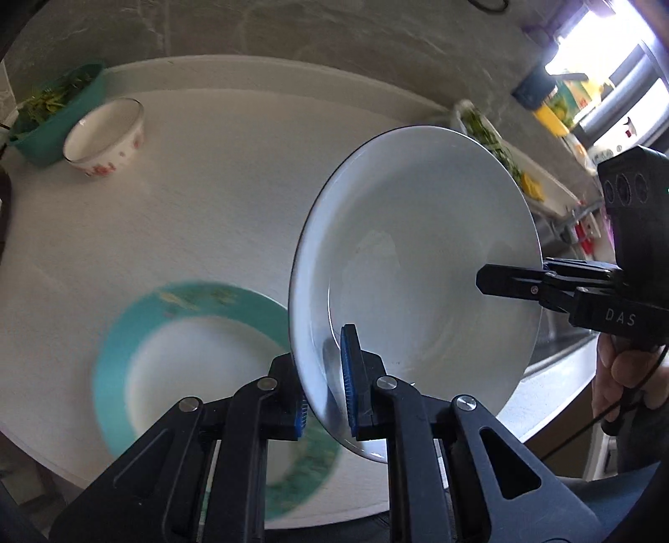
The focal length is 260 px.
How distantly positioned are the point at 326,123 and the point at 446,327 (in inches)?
13.29

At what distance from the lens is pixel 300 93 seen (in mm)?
361

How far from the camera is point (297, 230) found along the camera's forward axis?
0.279 m

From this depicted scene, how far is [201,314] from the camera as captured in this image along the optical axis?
0.681ft

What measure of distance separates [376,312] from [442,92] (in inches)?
18.71

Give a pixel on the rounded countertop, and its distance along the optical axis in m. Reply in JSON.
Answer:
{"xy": [234, 197], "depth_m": 0.270}

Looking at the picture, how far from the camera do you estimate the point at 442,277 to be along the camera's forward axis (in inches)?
6.10

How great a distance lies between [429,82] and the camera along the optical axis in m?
0.359

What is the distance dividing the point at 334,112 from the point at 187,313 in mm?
369

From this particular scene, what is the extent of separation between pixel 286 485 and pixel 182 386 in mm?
130

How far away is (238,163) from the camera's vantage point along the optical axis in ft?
0.935

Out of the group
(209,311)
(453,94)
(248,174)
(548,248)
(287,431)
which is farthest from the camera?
(548,248)

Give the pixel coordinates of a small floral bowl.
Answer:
[104,138]

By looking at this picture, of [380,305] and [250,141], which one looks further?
[250,141]

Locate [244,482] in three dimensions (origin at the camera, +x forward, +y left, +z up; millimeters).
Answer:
(39, 18, -46)

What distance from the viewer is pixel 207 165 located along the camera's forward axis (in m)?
0.272

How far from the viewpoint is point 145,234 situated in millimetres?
225

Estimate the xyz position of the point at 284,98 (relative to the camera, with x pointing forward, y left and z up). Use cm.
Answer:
(35.1, 7.1, 27.9)

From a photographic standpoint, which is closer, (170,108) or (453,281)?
(453,281)

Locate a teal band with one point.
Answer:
(116, 369)
